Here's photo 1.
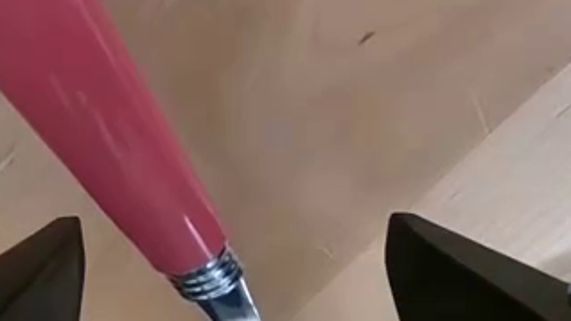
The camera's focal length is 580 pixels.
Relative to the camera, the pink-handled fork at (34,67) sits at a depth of 6 centimeters.
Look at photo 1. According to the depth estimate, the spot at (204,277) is 9 centimeters from the camera.
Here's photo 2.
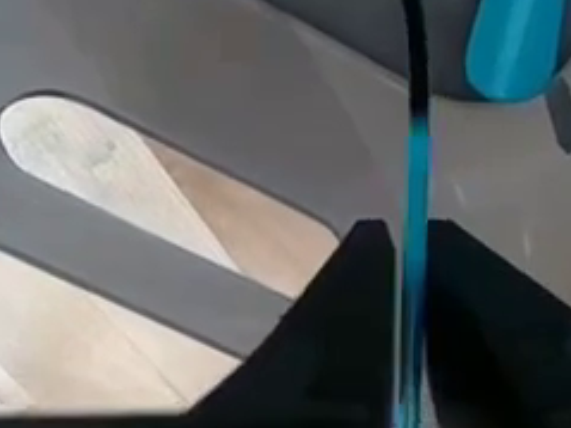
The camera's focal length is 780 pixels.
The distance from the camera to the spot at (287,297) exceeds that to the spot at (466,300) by 14 centimeters.
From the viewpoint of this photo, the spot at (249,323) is 23 centimeters away.
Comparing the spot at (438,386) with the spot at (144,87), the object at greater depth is the spot at (144,87).
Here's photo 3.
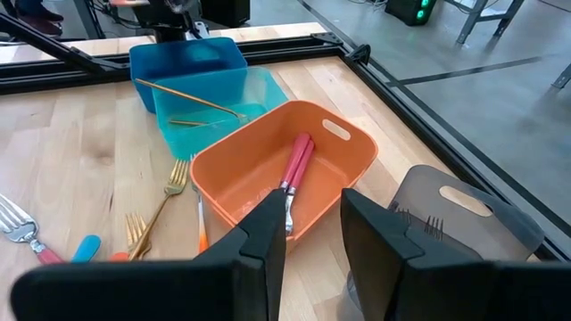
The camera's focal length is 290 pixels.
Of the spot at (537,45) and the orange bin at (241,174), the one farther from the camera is the spot at (537,45).
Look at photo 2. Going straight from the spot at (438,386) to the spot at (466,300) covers 2 centimeters.
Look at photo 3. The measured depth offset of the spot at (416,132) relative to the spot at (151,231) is 15 centimeters.
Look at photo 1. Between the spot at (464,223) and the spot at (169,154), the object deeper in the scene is the spot at (464,223).
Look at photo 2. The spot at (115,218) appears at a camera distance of 21 centimeters.
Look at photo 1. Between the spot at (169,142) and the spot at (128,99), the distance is 1 centimeter.
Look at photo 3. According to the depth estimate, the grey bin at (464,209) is 34 centimeters from the camera.
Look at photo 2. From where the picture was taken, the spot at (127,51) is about 18 centimeters away.
